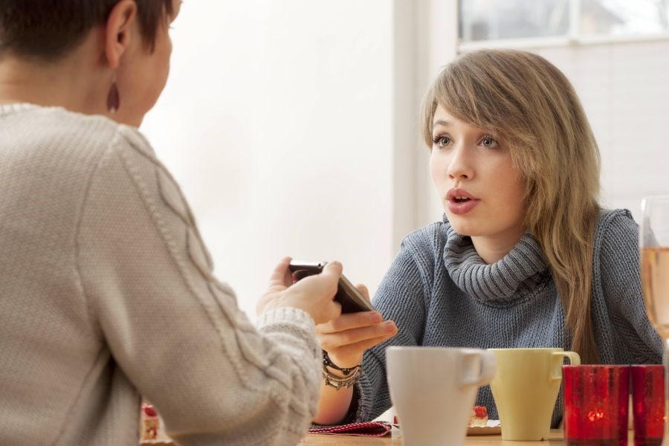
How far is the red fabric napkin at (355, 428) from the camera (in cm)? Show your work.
Opposite edges: (310, 428), (391, 428)
Real size ~ 8.9 cm
Apparent size = 391 - 310 = 81 px
Focal length ~ 1660 px
Depth = focal length * real size / apparent size = 1660 * 8.9 / 81 = 182.4 cm
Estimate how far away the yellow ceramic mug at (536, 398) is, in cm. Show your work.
Opposite edges: (534, 347), (534, 441)
Real size ~ 9.8 cm
Apparent size = 441 - 347 = 94 px
Depth = focal length * real size / apparent size = 1660 * 9.8 / 94 = 173.1 cm
